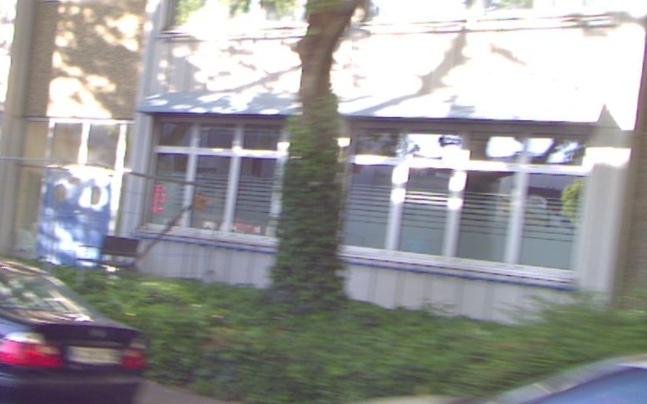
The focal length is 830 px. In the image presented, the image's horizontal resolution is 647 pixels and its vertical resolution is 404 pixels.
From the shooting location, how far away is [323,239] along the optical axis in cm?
1024

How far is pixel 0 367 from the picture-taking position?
557cm

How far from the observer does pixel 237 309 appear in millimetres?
10352

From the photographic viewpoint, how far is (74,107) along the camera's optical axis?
58.8ft

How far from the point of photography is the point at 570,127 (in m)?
12.6

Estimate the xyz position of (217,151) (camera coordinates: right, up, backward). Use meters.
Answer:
(-2.00, 0.91, -15.54)

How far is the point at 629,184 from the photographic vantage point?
1268 cm

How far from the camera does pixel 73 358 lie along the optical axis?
597 cm

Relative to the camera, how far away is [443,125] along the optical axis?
538 inches

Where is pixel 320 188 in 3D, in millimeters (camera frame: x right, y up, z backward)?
(-54, 155, -10354)

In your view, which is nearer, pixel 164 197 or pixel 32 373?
pixel 32 373

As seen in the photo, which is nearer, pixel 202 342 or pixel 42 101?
pixel 202 342

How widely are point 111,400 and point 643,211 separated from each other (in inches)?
353

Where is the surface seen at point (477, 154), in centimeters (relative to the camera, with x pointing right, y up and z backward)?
(291, 84, -1631)

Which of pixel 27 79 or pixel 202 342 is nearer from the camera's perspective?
pixel 202 342

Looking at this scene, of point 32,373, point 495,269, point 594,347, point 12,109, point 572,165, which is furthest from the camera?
point 12,109

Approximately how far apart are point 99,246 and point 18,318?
38.6 ft

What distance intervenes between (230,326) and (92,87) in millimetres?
9710

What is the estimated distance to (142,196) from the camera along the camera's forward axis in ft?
52.6

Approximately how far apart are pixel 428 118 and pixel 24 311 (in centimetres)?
837

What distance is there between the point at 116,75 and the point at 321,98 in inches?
331

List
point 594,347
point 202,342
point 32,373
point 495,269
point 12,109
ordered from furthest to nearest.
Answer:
point 12,109, point 495,269, point 202,342, point 594,347, point 32,373

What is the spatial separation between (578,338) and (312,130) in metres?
4.39
